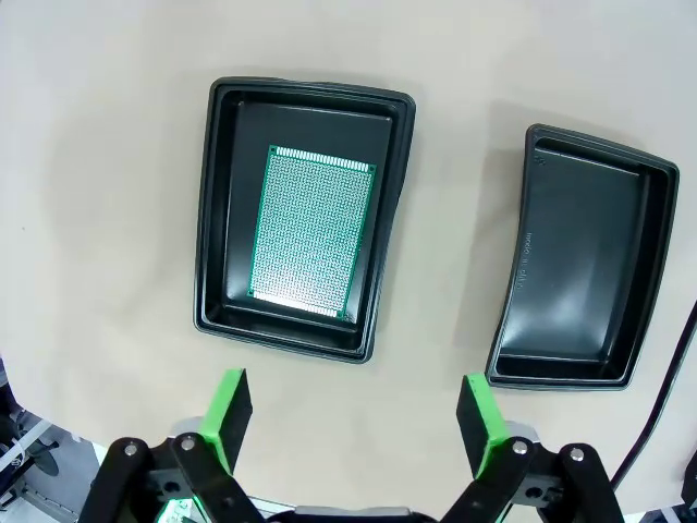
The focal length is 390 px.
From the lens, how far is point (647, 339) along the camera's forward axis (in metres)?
0.279

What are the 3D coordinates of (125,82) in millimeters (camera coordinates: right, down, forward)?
(-192, -164, 271)

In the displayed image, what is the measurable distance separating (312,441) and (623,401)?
0.306m

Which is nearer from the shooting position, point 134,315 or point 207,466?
point 207,466

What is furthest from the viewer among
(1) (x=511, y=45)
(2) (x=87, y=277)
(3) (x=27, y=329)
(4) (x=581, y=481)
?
(3) (x=27, y=329)

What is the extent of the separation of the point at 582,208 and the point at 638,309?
0.319ft

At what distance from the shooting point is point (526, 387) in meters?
0.267

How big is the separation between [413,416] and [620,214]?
0.244m

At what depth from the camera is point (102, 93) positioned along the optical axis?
0.903 ft

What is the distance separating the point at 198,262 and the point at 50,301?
0.233m

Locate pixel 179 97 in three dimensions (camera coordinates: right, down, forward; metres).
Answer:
(-0.135, -0.140, 0.271)

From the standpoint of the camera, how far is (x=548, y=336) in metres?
0.287

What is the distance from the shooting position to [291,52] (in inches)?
10.01

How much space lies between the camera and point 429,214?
10.85 inches

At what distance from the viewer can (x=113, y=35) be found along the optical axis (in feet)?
0.852

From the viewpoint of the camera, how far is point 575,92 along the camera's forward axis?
0.236 m

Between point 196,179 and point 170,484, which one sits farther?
point 196,179

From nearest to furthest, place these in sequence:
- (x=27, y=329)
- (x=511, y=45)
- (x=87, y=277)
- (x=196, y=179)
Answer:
(x=511, y=45) < (x=196, y=179) < (x=87, y=277) < (x=27, y=329)

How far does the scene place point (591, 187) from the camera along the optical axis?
254mm

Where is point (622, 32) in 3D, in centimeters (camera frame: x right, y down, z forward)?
(22.3, -19.4, 21.4)

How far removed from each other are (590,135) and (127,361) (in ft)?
1.472

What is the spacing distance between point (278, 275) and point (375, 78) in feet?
0.540

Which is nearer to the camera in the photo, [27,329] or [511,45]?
[511,45]
